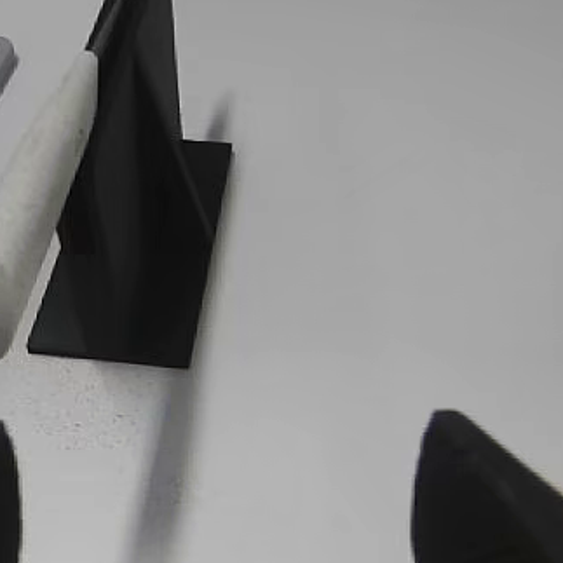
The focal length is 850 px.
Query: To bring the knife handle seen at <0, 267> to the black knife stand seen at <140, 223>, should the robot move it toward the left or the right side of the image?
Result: Right
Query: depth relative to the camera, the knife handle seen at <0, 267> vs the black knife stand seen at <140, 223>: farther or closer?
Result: Closer
